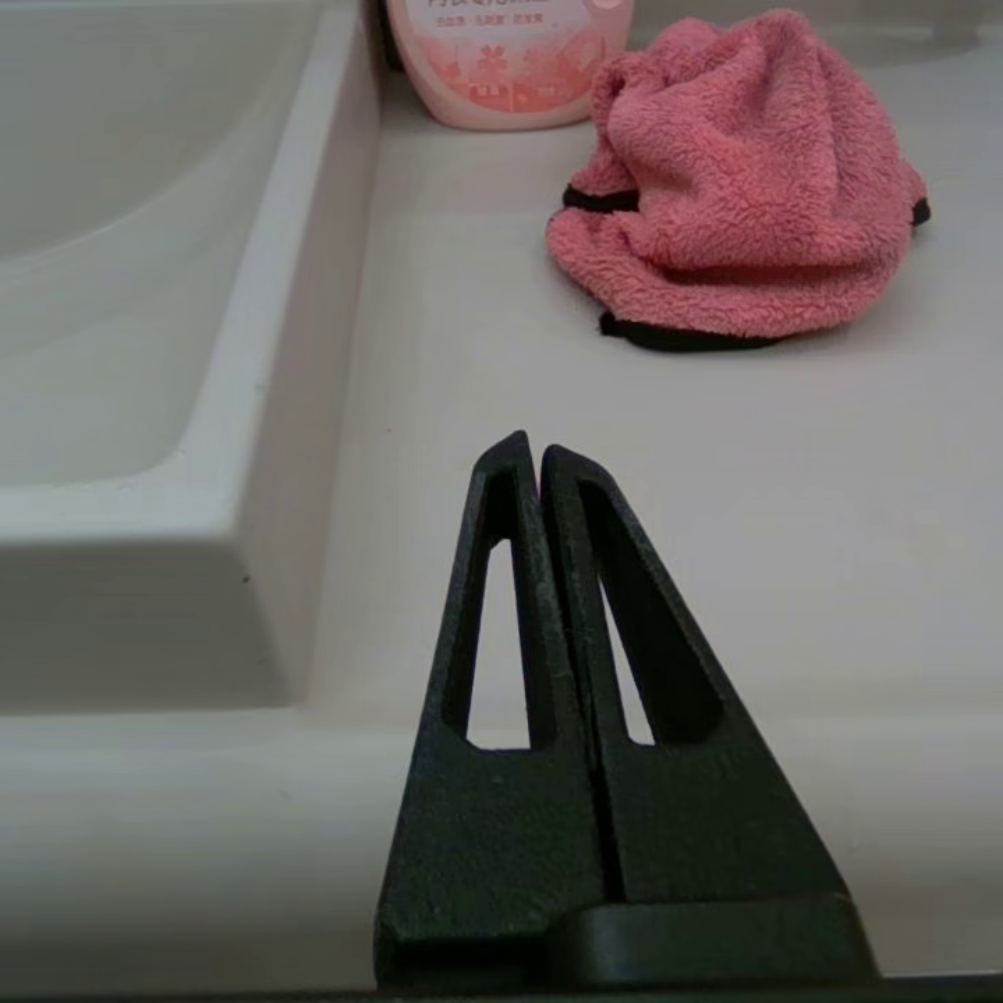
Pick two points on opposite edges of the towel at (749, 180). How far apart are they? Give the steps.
Actual size ≈ 12.0 cm
Endpoints: (574, 282), (880, 104)
Apparent size = √((880 − 574)² + (282 − 104)²) = 354 px
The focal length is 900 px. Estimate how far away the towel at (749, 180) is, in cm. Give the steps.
Depth = focal length × actual size ÷ apparent size = 900 × 12.0 ÷ 354 = 30.5 cm
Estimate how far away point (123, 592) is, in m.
0.185
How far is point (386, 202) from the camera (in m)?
0.372
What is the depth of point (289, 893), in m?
0.185
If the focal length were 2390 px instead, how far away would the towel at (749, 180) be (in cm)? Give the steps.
Depth = focal length × actual size ÷ apparent size = 2390 × 12.0 ÷ 354 = 81.0 cm
